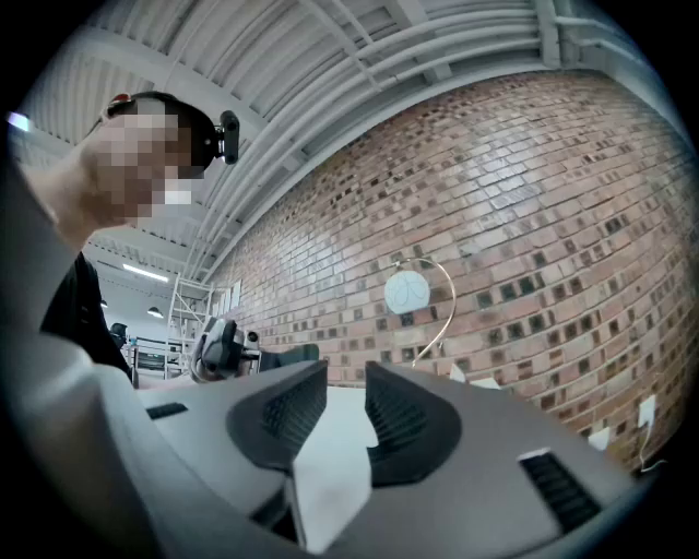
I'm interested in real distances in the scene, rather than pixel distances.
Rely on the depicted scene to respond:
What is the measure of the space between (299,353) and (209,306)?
9.998 feet

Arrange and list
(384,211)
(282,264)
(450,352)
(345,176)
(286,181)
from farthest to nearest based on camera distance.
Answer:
(286,181) > (282,264) > (345,176) > (384,211) > (450,352)

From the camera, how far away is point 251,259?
1556 mm

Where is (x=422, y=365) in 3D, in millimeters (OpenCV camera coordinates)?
(241, 298, 485)

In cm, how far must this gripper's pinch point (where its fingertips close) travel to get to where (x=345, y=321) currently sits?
62.0

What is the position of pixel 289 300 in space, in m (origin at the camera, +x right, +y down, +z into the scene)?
(-0.372, 0.153, 0.981)

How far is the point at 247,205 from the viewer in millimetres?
2233

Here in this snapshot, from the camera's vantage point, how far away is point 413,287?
0.42 m

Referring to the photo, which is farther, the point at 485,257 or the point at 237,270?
the point at 237,270

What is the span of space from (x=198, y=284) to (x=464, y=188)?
3453 millimetres

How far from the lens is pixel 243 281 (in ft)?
5.10

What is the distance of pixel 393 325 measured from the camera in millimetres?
582

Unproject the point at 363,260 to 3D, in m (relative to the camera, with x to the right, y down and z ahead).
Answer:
(0.060, -0.072, 0.741)

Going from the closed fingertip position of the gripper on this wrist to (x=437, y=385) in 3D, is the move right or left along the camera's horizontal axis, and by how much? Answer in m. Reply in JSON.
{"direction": "right", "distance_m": 0.048}

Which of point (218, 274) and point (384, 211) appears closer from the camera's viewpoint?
point (384, 211)

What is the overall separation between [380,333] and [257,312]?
1047mm

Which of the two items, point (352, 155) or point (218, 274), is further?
point (218, 274)

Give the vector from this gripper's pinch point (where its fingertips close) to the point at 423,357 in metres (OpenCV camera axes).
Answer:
(0.252, 0.219, 0.384)

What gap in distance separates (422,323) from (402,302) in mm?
170

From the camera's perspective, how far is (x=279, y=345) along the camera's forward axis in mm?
934

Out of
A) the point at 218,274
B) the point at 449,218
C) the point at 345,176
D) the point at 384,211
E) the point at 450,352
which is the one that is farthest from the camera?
the point at 218,274

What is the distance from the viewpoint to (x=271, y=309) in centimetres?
107.8

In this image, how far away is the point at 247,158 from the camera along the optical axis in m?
1.25

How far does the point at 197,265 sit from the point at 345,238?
386.4 cm

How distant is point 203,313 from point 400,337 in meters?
3.05

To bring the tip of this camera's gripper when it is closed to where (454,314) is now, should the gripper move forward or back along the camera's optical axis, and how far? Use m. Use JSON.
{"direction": "forward", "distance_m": 0.367}

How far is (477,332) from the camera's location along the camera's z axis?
418mm
